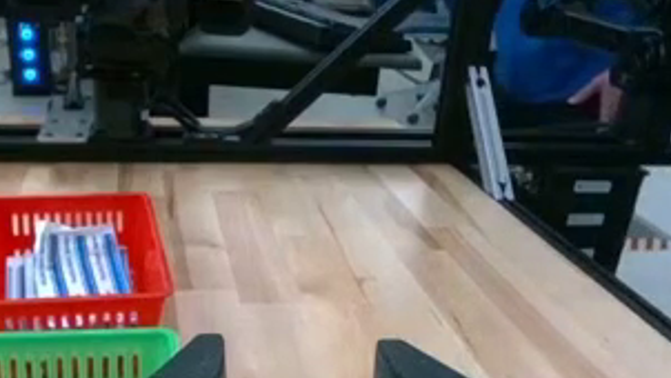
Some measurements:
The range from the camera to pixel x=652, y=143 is 82.0 cm.
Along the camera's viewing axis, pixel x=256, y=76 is 97.5 cm out.
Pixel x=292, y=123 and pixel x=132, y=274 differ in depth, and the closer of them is pixel x=132, y=274.
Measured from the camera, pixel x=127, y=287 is 40.9 cm away.
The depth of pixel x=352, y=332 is 45.7 cm.
